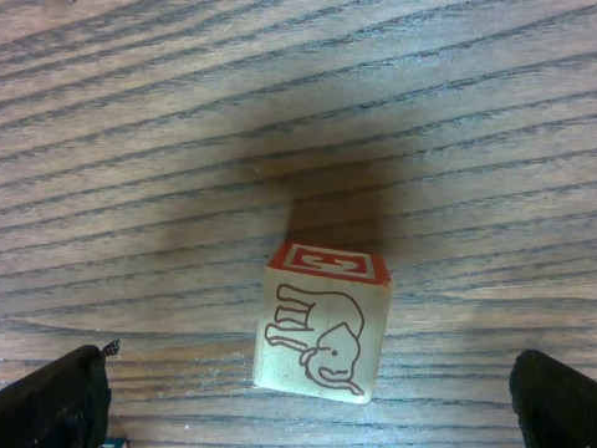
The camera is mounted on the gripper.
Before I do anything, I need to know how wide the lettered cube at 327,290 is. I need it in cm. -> 2.8 cm.
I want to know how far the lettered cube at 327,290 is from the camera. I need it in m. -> 0.093 m.
